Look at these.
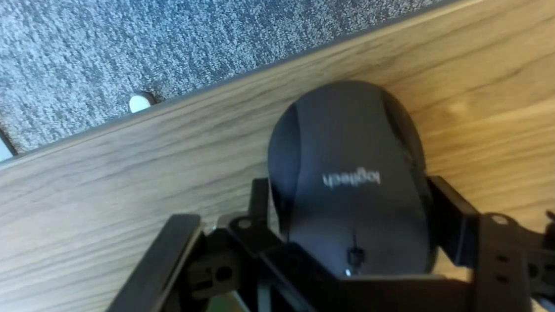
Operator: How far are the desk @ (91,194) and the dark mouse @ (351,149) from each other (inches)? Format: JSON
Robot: {"result_in": 6.0}
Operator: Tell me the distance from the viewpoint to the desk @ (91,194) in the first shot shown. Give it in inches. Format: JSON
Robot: {"result_in": 8.2}
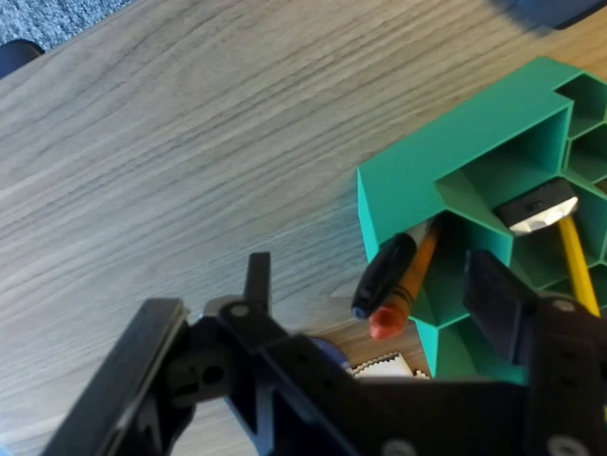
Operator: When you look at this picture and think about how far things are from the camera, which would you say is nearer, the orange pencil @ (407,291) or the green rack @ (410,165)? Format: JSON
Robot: {"result": "orange pencil"}
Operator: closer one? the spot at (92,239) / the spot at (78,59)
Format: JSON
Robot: {"result": "spot at (78,59)"}
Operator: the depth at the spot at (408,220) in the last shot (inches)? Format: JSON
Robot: {"result_in": 7.4}
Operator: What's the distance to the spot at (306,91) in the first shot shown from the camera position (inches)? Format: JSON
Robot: {"result_in": 6.6}
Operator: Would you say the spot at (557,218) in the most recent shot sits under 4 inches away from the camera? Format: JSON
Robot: {"result": false}
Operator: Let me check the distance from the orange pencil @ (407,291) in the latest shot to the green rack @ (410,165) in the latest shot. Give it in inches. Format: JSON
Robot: {"result_in": 2.5}
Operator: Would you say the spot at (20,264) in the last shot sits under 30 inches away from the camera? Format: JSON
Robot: {"result": true}
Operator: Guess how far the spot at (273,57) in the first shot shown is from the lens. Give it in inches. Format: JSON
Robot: {"result_in": 36.0}
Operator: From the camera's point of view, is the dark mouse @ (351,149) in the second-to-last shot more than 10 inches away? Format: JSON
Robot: {"result": false}
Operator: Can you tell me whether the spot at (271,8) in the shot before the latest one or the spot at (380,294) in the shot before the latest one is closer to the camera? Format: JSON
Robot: {"result": "spot at (380,294) in the shot before the latest one"}
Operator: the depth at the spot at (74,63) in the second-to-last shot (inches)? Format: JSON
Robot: {"result_in": 39.2}
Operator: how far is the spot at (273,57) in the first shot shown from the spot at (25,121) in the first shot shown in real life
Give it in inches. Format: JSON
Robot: {"result_in": 30.5}
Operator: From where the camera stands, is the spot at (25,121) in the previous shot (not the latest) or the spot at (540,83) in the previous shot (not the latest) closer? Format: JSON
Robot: {"result": "spot at (540,83) in the previous shot (not the latest)"}
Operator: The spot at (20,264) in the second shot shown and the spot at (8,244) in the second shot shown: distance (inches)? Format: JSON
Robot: {"result_in": 0.6}
